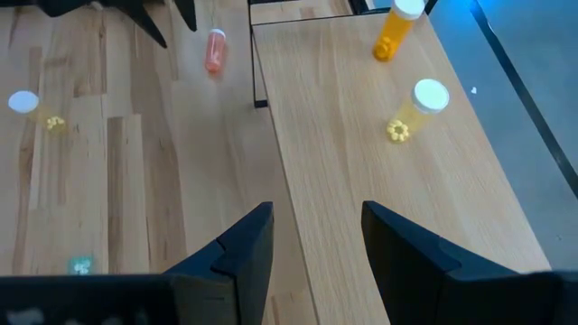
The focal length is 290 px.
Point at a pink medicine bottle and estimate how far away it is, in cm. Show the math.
Location: (215, 43)
Edges: (212, 72), (217, 28)
Size in the image = √((217 − 212)² + (72 − 28)²) = 44 px
Actual size ≈ 6.9 cm
Distance = focal length × actual size / size in the image = 290 × 6.9 / 44 = 45.5 cm
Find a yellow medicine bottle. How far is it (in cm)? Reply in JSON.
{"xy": [426, 103], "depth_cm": 20.9}
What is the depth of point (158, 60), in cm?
44.4
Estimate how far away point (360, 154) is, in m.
0.26
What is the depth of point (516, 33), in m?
1.78
